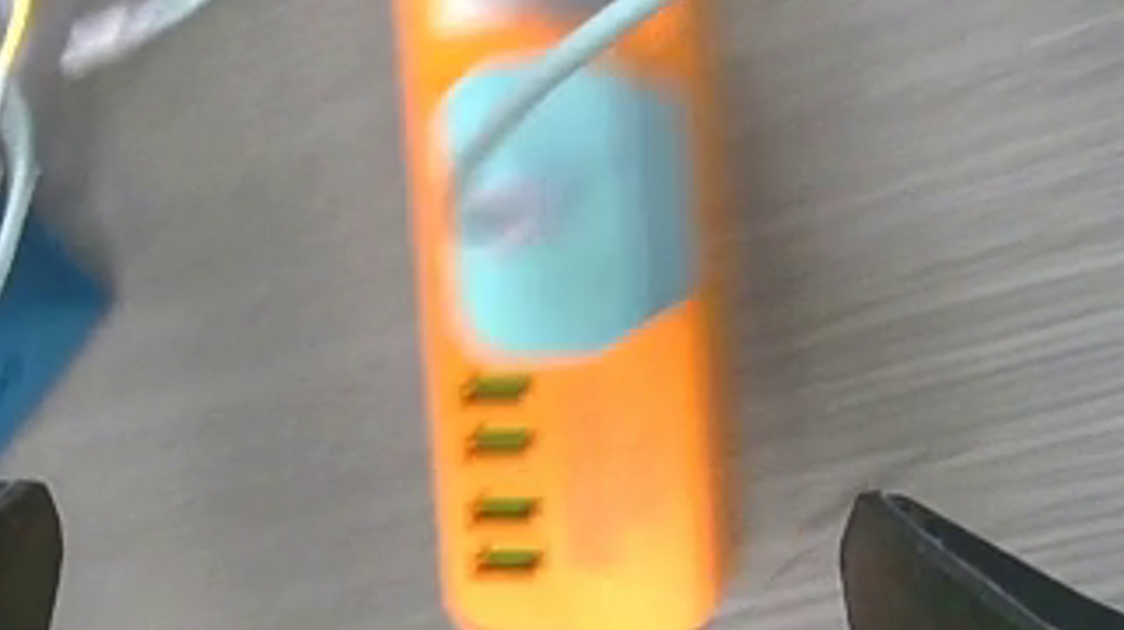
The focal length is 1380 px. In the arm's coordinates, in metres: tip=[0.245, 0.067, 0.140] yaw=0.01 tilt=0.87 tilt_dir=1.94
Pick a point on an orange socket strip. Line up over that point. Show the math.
Orange socket strip: at (576, 470)
Going straight down, the gripper lands at: (661, 424)
Gap right in the image: about -0.015 m
Gap up in the image: about -0.010 m
Image right, in the arm's axes = (cos(yaw), sin(yaw)) = (cos(0.01), sin(0.01)) = (1.000, 0.010)
Image up, in the arm's axes = (-sin(yaw), cos(yaw)) = (-0.010, 1.000)
Move = gap right * image right + gap up * image up = -0.015 * (1.000, 0.010) + (-0.010) * (-0.010, 1.000) = (-0.015, -0.010) m
Goal = tip + move = (0.245, 0.067) + (-0.015, -0.010) = (0.230, 0.057) m
Length of the move = sqrt((-0.015)^2 + (-0.010)^2) = 0.018 m
Lined up to begin with (within 0.02 m)? 0.018 < 0.02, so yes
